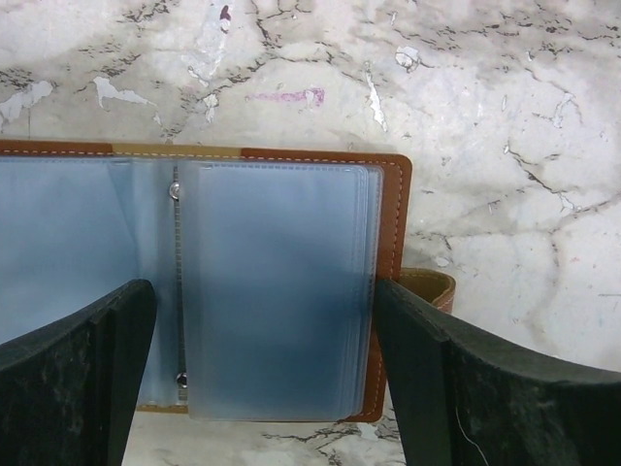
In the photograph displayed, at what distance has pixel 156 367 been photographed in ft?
0.480

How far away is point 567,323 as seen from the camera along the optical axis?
176 millimetres

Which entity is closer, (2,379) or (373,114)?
(2,379)

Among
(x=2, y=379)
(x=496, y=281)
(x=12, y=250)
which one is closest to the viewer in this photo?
(x=2, y=379)

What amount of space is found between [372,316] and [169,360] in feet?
0.242

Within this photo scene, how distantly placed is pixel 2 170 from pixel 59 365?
3.01 inches

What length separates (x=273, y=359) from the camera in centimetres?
14.7

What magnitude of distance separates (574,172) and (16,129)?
0.647ft

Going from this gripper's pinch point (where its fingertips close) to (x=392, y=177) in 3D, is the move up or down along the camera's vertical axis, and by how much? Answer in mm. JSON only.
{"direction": "up", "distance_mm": 38}

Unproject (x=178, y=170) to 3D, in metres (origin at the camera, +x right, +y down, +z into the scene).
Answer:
(-0.042, -0.020, 0.130)

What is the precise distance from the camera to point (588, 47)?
0.494ft

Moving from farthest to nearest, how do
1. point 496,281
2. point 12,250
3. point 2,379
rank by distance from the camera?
point 496,281
point 12,250
point 2,379

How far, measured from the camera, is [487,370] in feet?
0.235

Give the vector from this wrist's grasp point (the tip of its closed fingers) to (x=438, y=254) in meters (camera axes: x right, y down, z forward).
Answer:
(0.065, -0.012, 0.014)

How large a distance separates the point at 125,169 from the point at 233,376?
0.079 meters

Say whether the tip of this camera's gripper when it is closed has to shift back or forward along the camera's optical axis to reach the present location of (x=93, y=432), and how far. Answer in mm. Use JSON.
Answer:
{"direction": "back", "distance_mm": 53}

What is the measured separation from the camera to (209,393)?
0.148 m

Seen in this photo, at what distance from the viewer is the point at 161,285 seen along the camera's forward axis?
138 mm

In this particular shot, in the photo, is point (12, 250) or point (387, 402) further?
point (387, 402)

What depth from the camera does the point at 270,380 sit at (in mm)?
148

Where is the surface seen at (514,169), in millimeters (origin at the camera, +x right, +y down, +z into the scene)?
(73, -23, 158)

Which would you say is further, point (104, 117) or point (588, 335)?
point (588, 335)

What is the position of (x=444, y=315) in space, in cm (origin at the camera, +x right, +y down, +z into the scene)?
(3.4, 2.1, 10.9)

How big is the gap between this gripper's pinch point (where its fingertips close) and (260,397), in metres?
0.040

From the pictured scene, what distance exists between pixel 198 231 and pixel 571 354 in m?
0.158

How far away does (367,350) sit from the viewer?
0.499 feet

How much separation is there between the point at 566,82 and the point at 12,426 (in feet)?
0.603
